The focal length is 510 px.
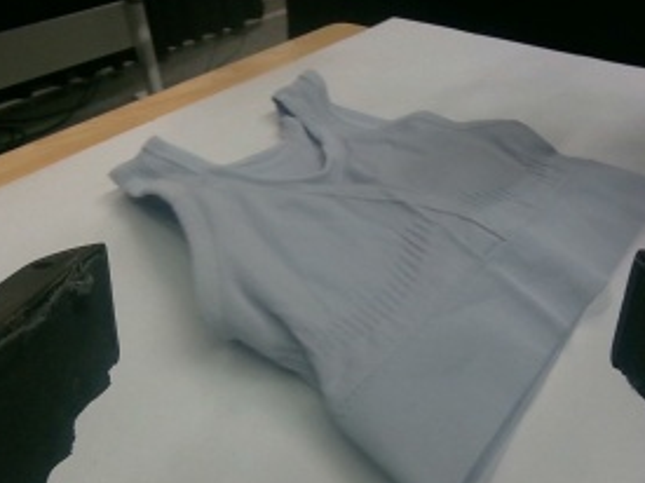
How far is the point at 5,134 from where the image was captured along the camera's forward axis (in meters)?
1.90

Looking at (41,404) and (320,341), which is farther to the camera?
(320,341)

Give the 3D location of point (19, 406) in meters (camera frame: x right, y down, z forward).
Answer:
(-0.039, 0.021, 0.065)

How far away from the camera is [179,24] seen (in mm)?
2188

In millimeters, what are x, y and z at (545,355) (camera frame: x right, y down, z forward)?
(114, 58, 261)

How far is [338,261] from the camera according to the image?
0.28 m

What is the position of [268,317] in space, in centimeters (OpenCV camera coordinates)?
(-2.6, 3.7, 24.6)

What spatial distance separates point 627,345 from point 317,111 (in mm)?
395

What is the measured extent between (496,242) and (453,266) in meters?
0.03

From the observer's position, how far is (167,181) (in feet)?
1.05

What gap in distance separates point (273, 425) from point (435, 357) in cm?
8.3

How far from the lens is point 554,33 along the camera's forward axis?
2.310ft

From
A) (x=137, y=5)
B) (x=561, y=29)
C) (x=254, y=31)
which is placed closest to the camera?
(x=561, y=29)

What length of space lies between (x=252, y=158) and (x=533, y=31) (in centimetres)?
51.9

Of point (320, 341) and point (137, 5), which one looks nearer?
point (320, 341)

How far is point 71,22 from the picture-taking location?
168.6 centimetres

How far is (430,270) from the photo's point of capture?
0.28 metres

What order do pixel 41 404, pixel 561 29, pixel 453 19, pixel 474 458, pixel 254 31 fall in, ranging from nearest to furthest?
pixel 41 404
pixel 474 458
pixel 561 29
pixel 453 19
pixel 254 31

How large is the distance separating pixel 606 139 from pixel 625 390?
0.27 meters

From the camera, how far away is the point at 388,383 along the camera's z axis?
0.23 m

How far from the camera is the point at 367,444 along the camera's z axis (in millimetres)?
208

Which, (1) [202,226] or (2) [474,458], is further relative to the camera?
(1) [202,226]

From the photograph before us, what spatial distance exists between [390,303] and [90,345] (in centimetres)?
19.7
